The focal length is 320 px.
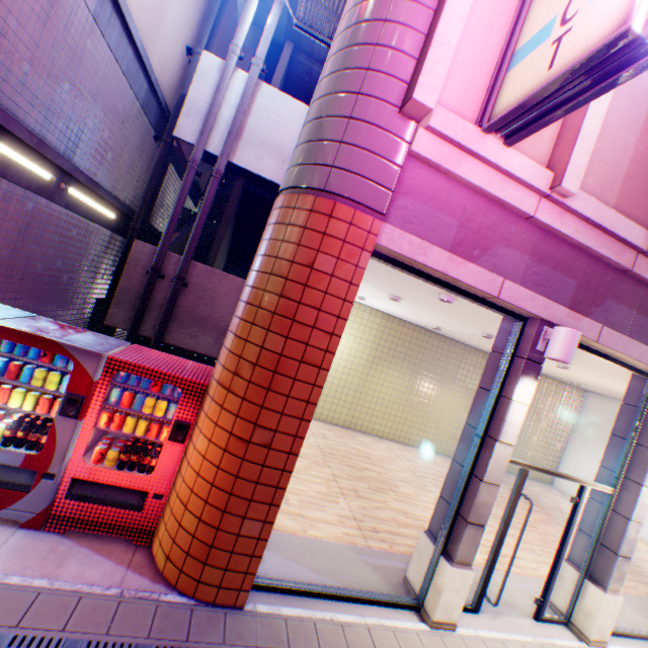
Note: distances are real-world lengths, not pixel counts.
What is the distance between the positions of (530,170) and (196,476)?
513cm

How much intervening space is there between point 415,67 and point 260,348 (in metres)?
3.41

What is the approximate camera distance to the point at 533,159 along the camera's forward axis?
3.95m

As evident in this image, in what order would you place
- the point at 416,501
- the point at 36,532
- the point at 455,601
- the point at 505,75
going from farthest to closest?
the point at 416,501, the point at 455,601, the point at 36,532, the point at 505,75

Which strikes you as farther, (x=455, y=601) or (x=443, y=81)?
(x=455, y=601)

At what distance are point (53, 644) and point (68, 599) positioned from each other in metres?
0.40

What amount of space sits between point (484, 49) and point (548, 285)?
2879mm

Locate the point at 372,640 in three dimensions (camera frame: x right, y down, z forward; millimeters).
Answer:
(549, 3611, 3697)

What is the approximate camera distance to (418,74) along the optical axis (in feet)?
10.6

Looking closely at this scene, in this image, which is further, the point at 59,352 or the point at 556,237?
the point at 556,237

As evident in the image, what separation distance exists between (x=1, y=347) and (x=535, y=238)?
6.30 metres

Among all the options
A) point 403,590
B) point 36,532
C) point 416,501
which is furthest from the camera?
point 416,501

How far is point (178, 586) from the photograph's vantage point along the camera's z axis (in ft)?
11.3

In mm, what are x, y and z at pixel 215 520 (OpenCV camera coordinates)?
(-1152, 2083, 3428)

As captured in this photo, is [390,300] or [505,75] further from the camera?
[390,300]

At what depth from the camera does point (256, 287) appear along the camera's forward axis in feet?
12.0

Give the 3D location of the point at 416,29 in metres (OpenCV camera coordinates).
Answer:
(0.99, -3.14, 3.46)

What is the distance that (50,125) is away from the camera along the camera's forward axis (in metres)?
5.00

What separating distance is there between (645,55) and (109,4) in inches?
289

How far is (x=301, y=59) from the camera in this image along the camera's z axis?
35.2 ft

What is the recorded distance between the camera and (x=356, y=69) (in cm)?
351

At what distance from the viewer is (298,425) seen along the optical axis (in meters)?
3.49

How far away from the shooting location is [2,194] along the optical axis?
15.1 feet
